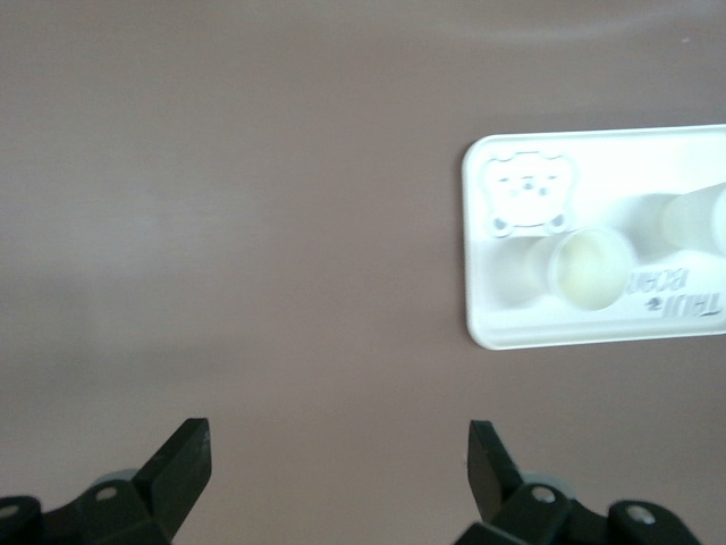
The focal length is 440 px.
the tray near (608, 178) relative to gripper: 10.4 inches right, 5.5 inches up and 12.2 inches forward
the cup near (694, 216) relative to gripper: 12.5 inches right, 3.8 inches up and 10.0 inches forward
